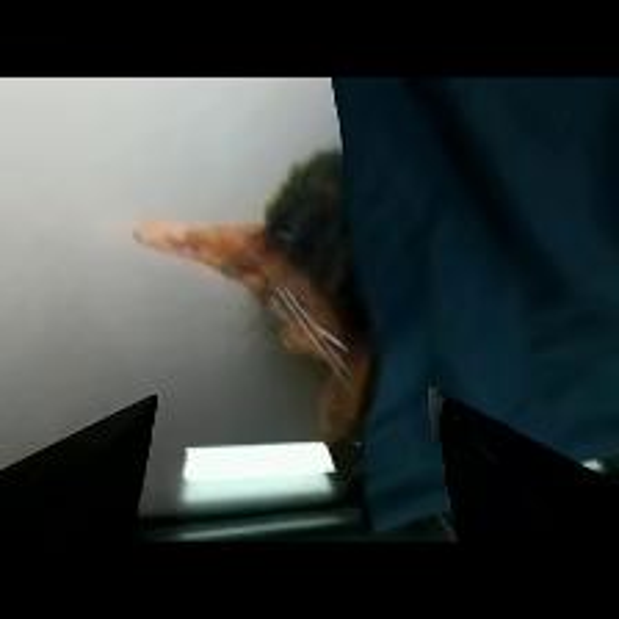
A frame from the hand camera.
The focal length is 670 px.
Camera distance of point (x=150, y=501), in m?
0.307
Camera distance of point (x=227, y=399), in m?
0.293
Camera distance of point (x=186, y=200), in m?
0.246
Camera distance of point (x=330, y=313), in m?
0.285
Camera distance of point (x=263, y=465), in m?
0.318
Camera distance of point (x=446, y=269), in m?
0.291
